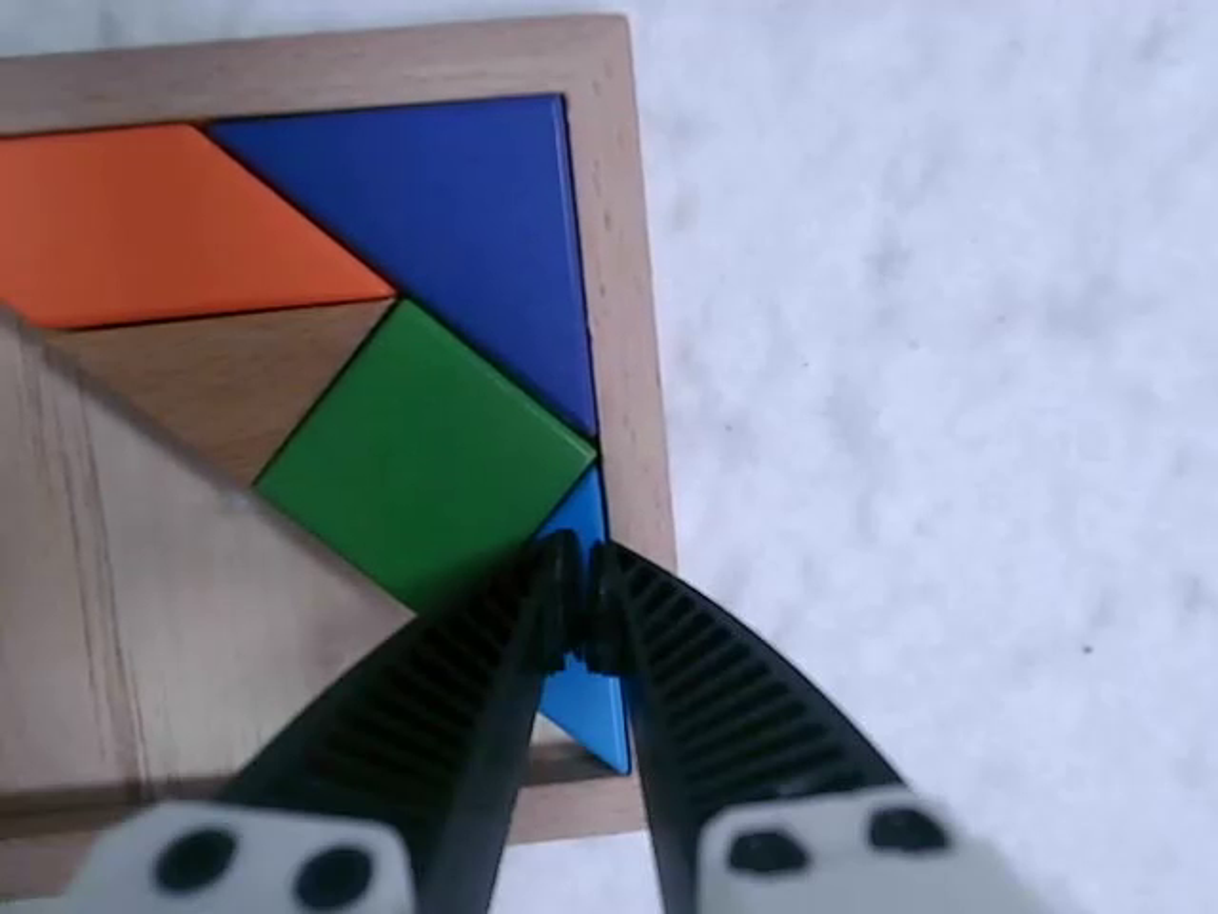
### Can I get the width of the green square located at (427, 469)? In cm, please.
3.5 cm

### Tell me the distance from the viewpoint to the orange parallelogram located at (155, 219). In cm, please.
11.8 cm

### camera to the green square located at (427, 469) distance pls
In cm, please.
12.9 cm

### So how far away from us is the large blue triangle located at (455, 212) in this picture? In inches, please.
4.9 in

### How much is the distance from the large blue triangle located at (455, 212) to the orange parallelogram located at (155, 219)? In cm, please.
4.1 cm

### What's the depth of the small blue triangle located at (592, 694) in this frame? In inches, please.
5.4 in

